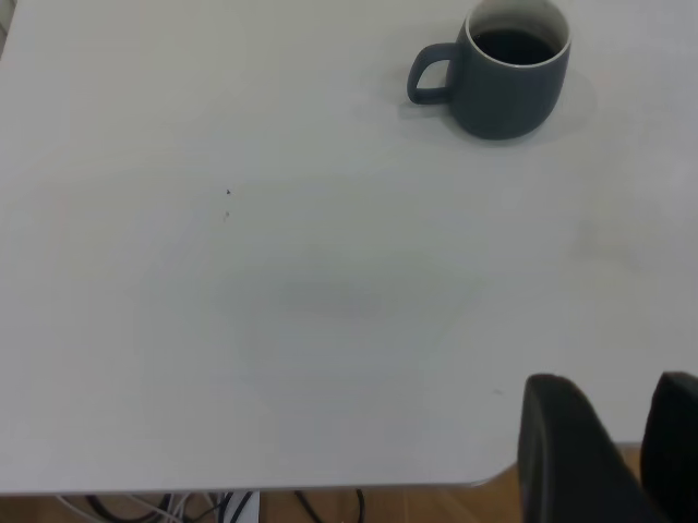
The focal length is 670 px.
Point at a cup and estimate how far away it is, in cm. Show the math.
Location: (509, 87)
Endpoints: (457, 39), (559, 94)
Span in pixels = sqrt((559 - 457)^2 + (94 - 39)^2) = 116 px
Actual span: about 9.5 cm
Depth = focal length * actual span / span in pixels = 670 * 9.5 / 116 = 54.9 cm
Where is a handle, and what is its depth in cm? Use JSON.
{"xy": [440, 51], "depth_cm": 51.8}
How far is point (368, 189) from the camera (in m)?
0.551
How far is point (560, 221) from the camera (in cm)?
53.7
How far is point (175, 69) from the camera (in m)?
0.606
